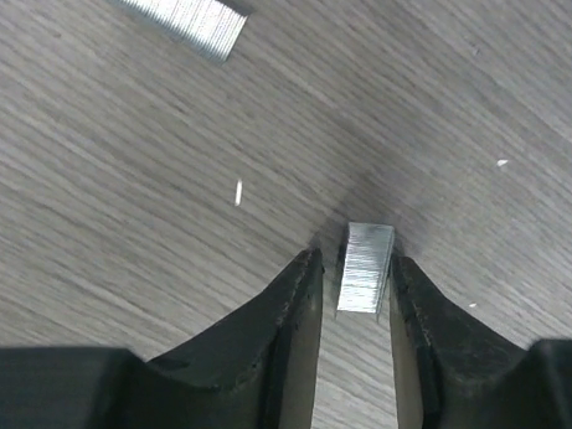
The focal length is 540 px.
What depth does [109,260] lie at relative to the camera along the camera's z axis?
0.156 metres

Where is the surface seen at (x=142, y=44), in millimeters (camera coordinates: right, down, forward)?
(-33, -40, 129)

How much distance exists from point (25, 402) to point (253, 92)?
0.106 meters

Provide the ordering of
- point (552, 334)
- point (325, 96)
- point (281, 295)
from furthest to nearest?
point (552, 334) → point (325, 96) → point (281, 295)

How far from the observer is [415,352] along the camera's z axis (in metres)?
0.079

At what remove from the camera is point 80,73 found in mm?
133

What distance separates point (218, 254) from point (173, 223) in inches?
0.59

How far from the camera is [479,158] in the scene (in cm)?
13.4

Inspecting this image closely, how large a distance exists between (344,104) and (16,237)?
0.095 m

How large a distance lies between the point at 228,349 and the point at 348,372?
0.095 meters

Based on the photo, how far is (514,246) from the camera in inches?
5.67

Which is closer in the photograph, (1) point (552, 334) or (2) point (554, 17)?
(2) point (554, 17)

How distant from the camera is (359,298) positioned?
0.506ft

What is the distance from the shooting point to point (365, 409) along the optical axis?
6.88 inches

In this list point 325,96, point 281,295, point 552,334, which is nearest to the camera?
point 281,295

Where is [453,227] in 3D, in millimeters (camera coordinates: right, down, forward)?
(46, 4, 143)

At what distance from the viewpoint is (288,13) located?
0.402 ft

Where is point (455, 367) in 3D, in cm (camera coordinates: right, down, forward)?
(2.2, 2.0, 6.8)

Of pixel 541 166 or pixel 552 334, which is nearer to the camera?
pixel 541 166

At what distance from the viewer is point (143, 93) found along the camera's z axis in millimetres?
134

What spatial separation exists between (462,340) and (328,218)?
0.223ft

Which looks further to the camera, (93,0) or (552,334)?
(552,334)

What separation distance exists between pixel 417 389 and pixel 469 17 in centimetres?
8.7
